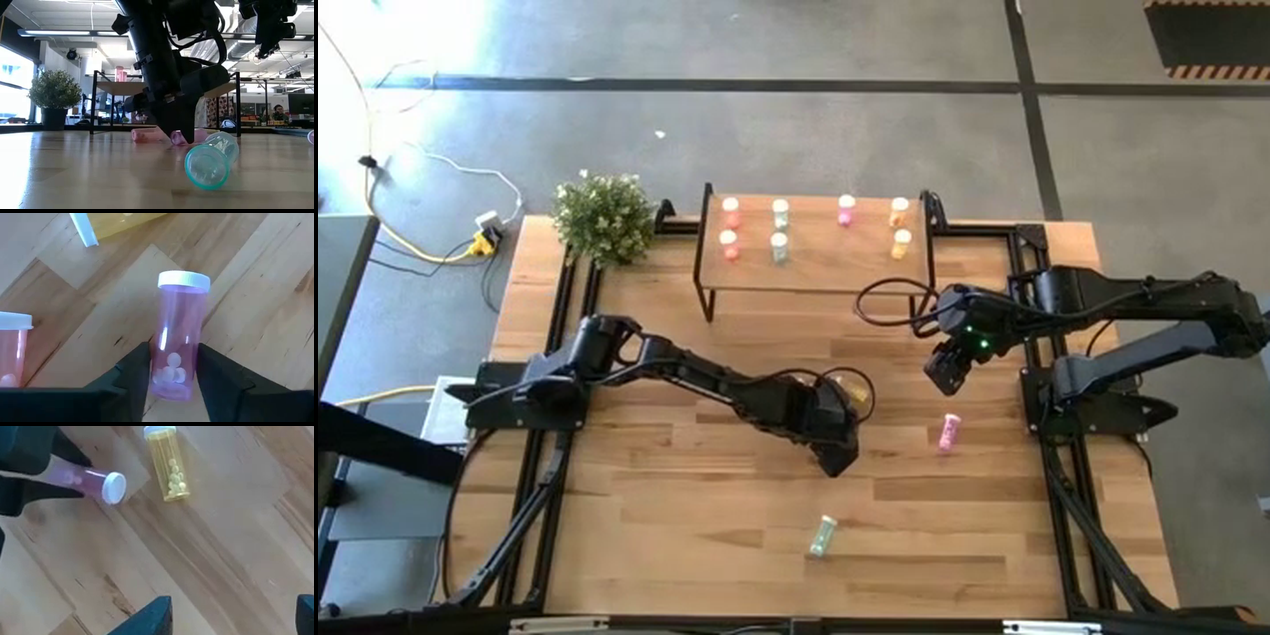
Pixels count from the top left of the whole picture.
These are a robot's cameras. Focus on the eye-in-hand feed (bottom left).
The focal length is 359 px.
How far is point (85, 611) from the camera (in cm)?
32.7
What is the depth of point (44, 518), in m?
0.334
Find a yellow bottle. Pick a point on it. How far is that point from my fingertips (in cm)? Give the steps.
Where the fingertips would meet: pixel (241, 608), depth ~ 10.9 cm
Yellow bottle: pixel (166, 459), depth ~ 30.8 cm
Ahead = object depth - fingertip depth = 30.8 - 10.9 = 19.9 cm
Right of the fingertips ~ -4.5 cm
Down from the fingertips ~ -9.4 cm
Total distance = sqrt(ahead**2 + right**2 + down**2) = sqrt(19.9**2 + (-4.5)**2 + (-9.4)**2) = 22.5 cm
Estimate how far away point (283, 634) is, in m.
0.297
